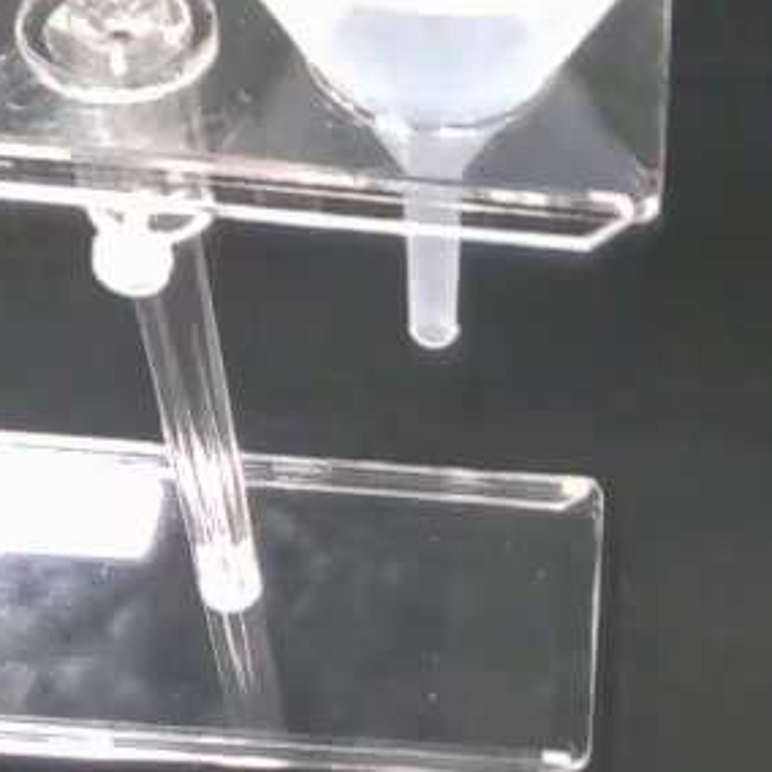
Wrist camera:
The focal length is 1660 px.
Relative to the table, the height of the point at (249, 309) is 0 inches.
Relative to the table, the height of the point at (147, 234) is 6 inches.
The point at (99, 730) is 0 inches above the table.
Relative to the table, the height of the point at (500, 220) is 7 inches.
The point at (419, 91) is 8 inches above the table.
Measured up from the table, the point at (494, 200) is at 7 inches.
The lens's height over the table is 15 inches.
